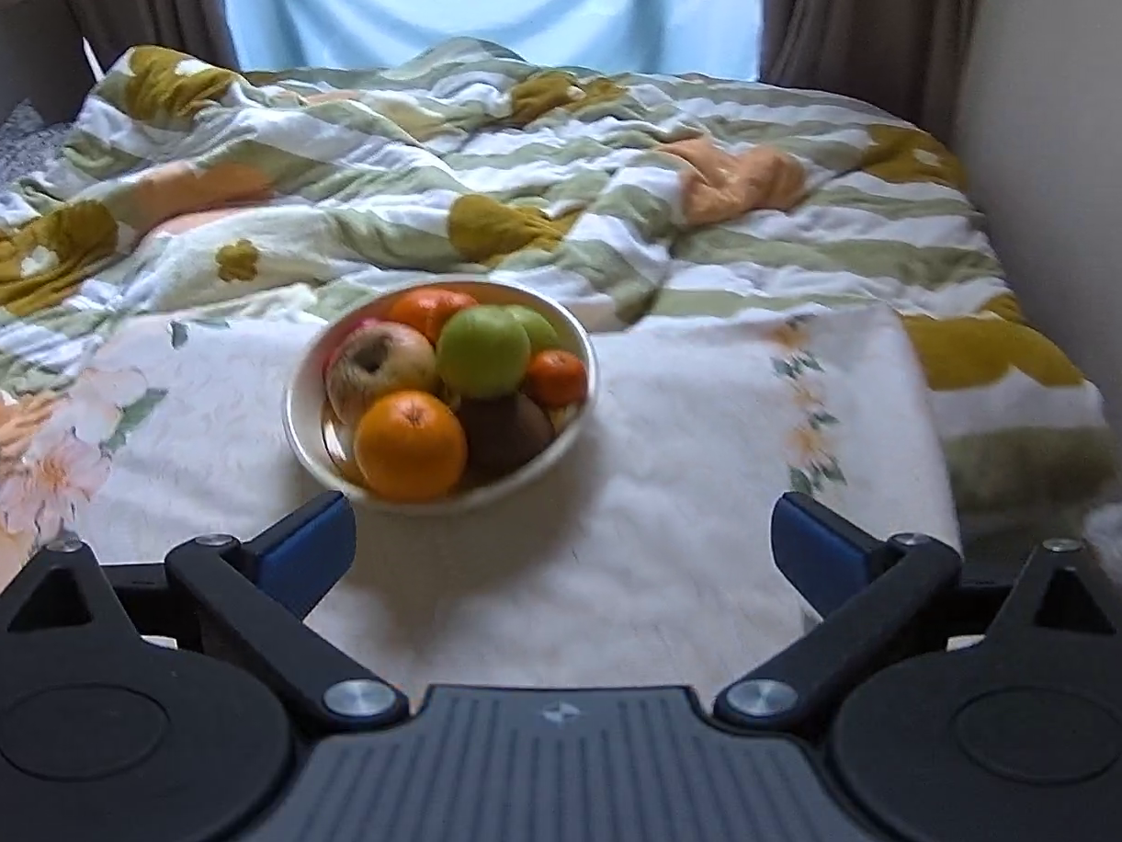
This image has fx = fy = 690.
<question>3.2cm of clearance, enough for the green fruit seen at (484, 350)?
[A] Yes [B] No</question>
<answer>B</answer>
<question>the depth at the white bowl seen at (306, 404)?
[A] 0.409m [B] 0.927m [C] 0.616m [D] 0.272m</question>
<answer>A</answer>
